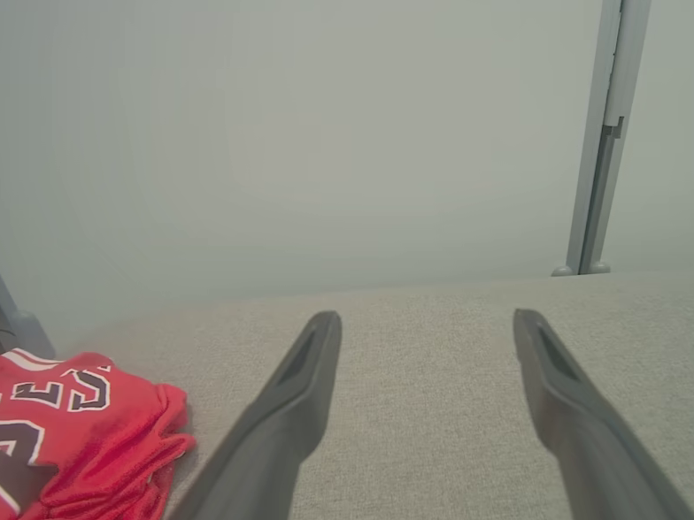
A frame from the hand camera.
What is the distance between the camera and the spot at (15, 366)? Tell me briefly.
39.1 cm, roughly.
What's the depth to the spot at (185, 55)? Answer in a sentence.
That's 66.0 cm.
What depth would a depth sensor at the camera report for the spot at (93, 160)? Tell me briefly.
Maybe 72.5 cm.
